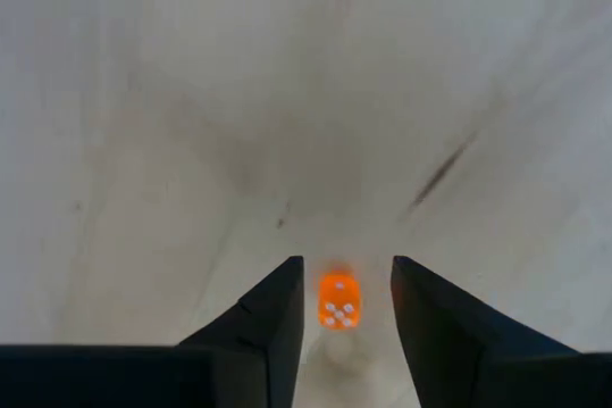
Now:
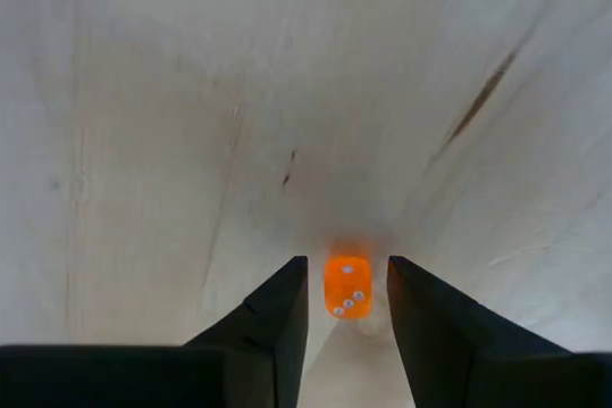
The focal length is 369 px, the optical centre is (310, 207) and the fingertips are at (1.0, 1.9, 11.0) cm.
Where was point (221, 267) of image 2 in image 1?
[216, 289]
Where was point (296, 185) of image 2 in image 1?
[290, 226]
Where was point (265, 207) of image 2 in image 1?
[260, 241]
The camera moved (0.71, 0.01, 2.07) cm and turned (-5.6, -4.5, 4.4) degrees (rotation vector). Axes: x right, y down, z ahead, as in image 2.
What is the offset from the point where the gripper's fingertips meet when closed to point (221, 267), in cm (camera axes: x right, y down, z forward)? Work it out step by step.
Same point in image 1: (216, 289)
Lens distortion: small
Without the rotation = (216, 289) rotated by (5.6, 4.5, -4.4) degrees = (253, 256)
Disparity in x = 253 - 221 = 32 px
Pixels from centre = 253 - 310 = -57 px
Depth = (focal length × move right - pixels from centre × move ahead) / disparity = (369 × 0.71 - (-57) × 2.07) / 32 = (261.99 - (-117.99)) / 32 = 379.98 / 32 = 11.9 cm
Right of the camera = (x - centre x) × depth / focal length = (221 - 310) × 11.9 / 369 = -2.9 cm
Down from the camera = (y - centre y) × depth / focal length = (267 - 207) × 11.9 / 369 = 1.9 cm
From the fingertips = (right, down, depth) - fingertips = (-2.9, 1.9, 11.9) - (1.0, 1.9, 11.0) = (-3.9, 0.0, 0.9) cm
If I closed now, would that point be between the fingertips? maybe
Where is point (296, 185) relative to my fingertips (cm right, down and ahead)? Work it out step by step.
Same point in image 1: (290, 226)
Lens distortion: small
Without the rotation = (290, 226) rotated by (5.6, 4.5, -4.4) degrees = (319, 190)
Disparity in x = 319 - 296 = 23 px
Pixels from centre = 319 - 310 = 9 px
Depth = (focal length × move right - pixels from centre × move ahead) / disparity = (369 × 0.71 - 9 × 2.07) / 23 = (261.99 - 18.63) / 23 = 243.36 / 23 = 10.6 cm
Right of the camera = (x - centre x) × depth / focal length = (296 - 310) × 10.6 / 369 = -0.4 cm
Down from the camera = (y - centre y) × depth / focal length = (185 - 207) × 10.6 / 369 = -0.6 cm
From the fingertips = (right, down, depth) - fingertips = (-0.4, -0.6, 10.6) - (1.0, 1.9, 11.0) = (-1.4, -2.5, -0.4) cm
If I closed now, would that point be between the fingertips? no
